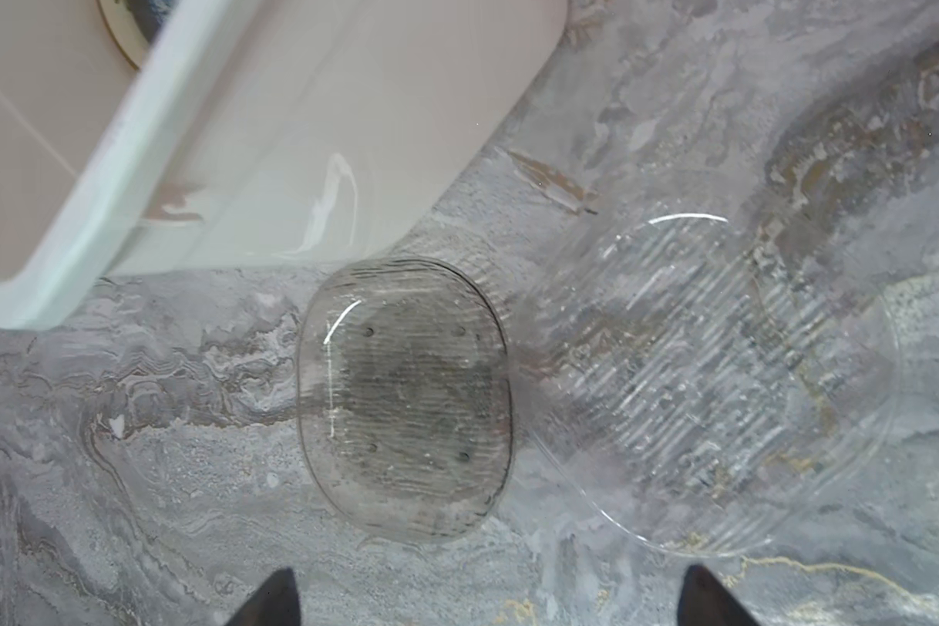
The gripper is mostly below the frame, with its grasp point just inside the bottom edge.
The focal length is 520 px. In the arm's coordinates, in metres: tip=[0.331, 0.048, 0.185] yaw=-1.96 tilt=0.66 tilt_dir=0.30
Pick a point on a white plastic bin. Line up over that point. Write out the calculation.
White plastic bin: at (365, 25)
Where the gripper would land: (641, 422)
Gap right in the image ~ -0.059 m
Gap up in the image ~ 0.131 m
Image right, in the arm's axes = (cos(yaw), sin(yaw)) = (cos(-1.96), sin(-1.96)) = (-0.379, -0.925)
Image up, in the arm's axes = (-sin(yaw), cos(yaw)) = (0.925, -0.379)
Move = gap right * image right + gap up * image up = -0.059 * (-0.379, -0.925) + 0.131 * (0.925, -0.379) = (0.144, 0.005) m
Target = tip + move = (0.331, 0.048) + (0.144, 0.005) = (0.475, 0.053) m
Distance to move = sqrt(0.144**2 + 0.005**2) = 0.144 m
Lined up before moving (within 0.02 m)? 0.144 >= 0.02, so no
